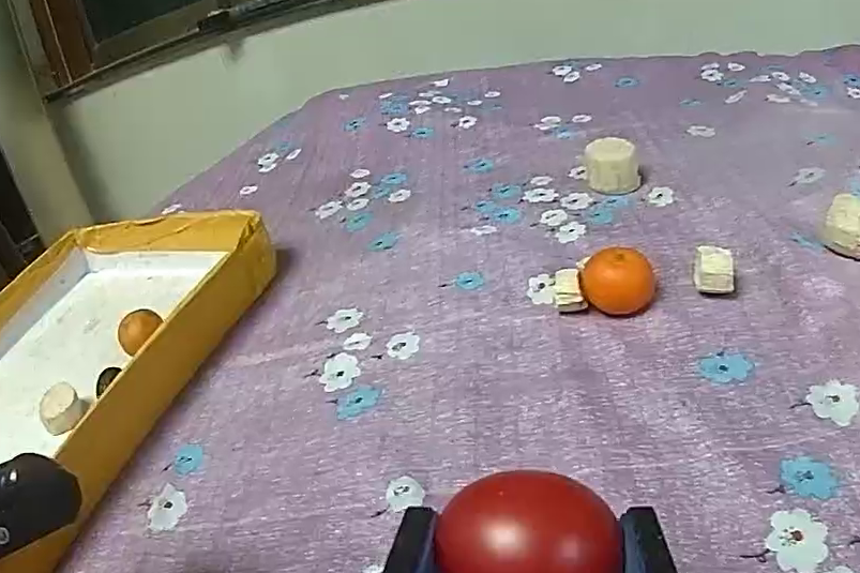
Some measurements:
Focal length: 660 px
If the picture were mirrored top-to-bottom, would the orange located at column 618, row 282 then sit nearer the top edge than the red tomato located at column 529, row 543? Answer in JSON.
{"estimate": "no"}
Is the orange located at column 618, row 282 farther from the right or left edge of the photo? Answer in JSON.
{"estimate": "left"}
